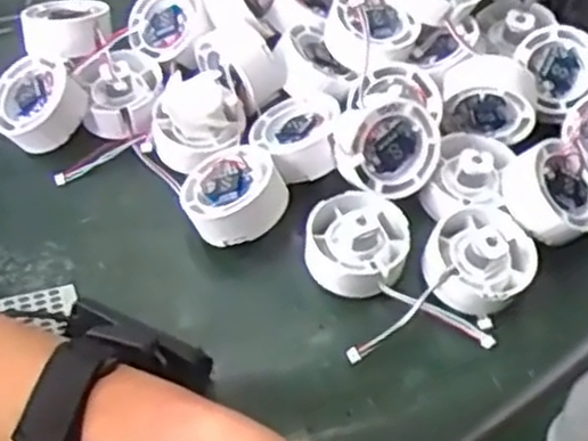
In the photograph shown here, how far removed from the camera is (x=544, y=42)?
51.4cm

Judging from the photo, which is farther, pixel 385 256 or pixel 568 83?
pixel 568 83

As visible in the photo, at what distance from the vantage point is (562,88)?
20.25 inches

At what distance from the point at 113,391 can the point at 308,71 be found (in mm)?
243

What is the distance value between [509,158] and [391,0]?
123 millimetres

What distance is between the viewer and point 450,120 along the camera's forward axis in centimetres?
50.1

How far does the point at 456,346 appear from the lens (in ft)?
1.449

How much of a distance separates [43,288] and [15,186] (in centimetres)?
7.5

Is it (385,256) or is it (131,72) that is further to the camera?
(131,72)

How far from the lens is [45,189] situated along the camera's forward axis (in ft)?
1.583

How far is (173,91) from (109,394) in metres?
0.210

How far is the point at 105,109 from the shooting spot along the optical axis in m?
0.497

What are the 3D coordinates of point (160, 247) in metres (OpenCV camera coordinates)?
(-0.075, 0.015, 0.467)

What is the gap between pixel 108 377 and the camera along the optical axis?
13.58 inches

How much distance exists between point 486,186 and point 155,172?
0.625ft

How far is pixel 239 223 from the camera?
0.440 m

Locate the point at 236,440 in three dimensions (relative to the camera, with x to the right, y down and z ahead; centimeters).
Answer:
(-2.2, 8.5, 32.0)

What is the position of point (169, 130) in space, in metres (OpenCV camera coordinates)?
(-0.073, -0.053, 0.487)

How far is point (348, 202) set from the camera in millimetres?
461

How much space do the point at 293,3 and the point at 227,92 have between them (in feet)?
0.276
